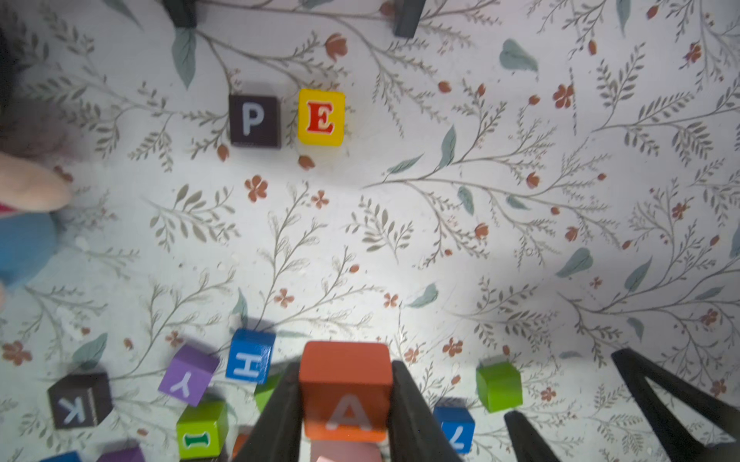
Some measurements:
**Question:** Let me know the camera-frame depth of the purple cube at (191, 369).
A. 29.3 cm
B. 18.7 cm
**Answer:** B

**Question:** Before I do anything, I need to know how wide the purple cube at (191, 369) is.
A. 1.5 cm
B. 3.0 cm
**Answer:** B

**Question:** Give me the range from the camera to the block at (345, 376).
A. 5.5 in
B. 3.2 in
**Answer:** B

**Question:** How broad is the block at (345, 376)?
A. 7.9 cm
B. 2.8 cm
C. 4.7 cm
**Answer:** B

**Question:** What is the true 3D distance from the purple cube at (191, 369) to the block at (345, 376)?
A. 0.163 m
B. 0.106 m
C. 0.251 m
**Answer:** A

